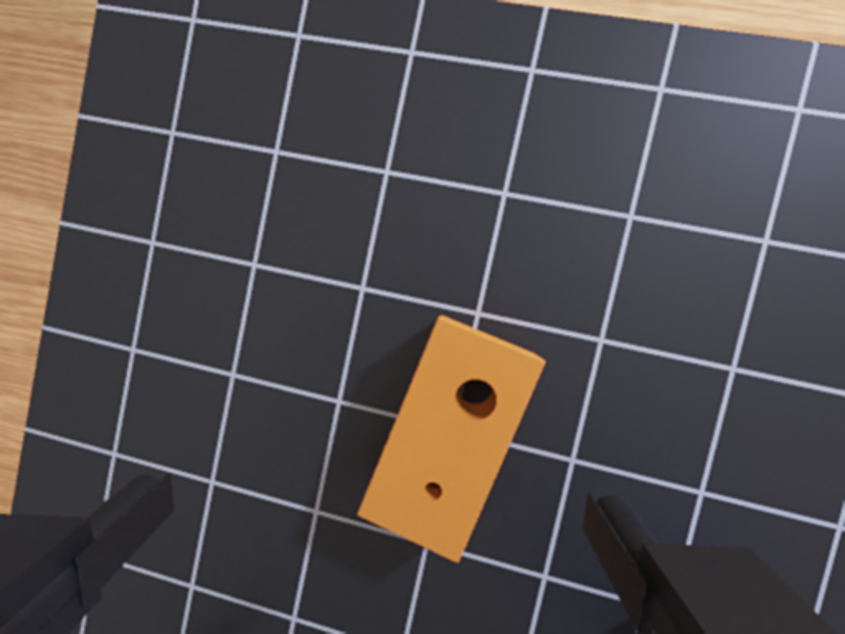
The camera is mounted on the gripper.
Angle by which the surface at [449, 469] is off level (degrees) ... 0
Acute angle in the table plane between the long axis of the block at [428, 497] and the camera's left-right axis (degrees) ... 68
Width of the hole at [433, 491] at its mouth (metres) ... 0.008
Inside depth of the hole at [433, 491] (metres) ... 0.010
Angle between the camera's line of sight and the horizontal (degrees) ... 83
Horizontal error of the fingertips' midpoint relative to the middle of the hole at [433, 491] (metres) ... 0.030
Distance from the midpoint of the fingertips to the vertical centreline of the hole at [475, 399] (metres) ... 0.026
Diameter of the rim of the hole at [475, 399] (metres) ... 0.017
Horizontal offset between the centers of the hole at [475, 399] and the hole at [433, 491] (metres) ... 0.042
